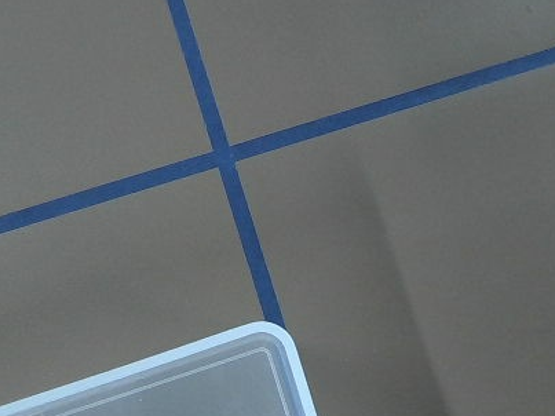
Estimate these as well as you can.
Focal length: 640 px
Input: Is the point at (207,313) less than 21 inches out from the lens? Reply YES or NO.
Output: YES
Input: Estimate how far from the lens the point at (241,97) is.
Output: 14.9 inches
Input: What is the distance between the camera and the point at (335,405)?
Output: 13.9 inches
